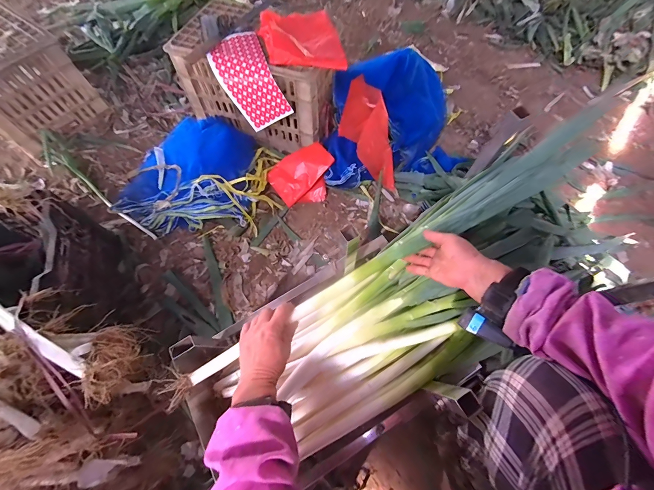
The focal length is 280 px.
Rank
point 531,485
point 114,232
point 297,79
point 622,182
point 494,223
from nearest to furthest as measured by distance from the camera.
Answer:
point 531,485, point 494,223, point 297,79, point 114,232, point 622,182

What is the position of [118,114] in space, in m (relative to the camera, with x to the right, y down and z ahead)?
(-0.816, -0.514, 1.105)

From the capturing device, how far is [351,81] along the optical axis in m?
0.96

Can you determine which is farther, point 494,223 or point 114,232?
point 114,232

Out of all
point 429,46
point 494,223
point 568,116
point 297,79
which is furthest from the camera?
point 429,46

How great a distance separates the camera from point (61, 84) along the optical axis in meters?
0.98

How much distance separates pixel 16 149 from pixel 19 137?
0.520 ft

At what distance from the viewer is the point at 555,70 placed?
4.359ft

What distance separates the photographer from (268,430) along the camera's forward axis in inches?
13.33

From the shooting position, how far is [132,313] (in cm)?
83.4

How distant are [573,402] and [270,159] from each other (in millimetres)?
970

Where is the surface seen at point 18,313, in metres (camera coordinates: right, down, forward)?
(-0.578, 0.128, 0.527)

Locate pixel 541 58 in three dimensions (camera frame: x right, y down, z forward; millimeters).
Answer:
(1024, -893, 1351)

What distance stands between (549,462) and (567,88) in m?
1.57

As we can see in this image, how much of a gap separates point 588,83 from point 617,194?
636 mm

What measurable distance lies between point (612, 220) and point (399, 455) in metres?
1.00

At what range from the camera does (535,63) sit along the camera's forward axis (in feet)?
4.42

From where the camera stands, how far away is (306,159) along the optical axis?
959 mm

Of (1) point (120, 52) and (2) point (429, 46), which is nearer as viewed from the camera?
(1) point (120, 52)

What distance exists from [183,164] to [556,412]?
3.413 ft

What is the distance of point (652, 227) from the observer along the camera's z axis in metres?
0.94

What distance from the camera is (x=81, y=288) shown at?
0.72 meters
